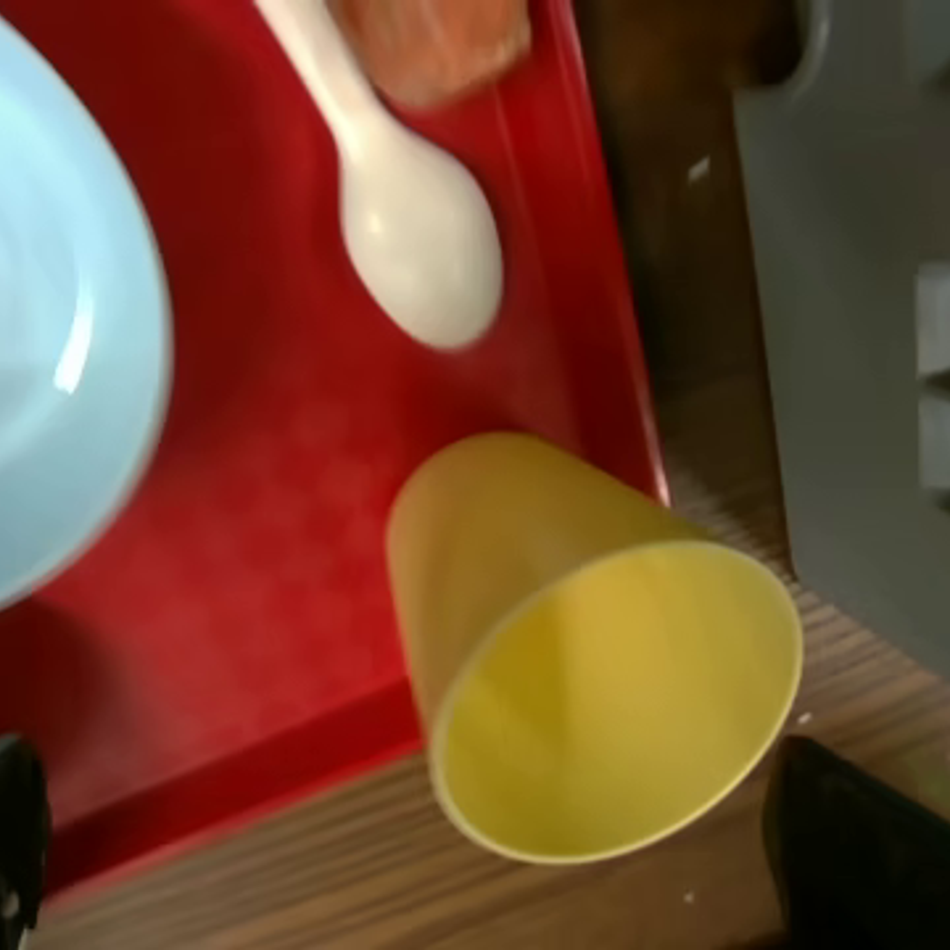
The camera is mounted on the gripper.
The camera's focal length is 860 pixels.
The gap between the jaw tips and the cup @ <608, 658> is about 11 centimeters.
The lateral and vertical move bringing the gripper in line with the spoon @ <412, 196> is 0 centimeters right and 5 centimeters up.
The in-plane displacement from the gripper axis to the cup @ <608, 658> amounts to 5 centimeters right and 5 centimeters down.
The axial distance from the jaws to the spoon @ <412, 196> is 13 centimeters.
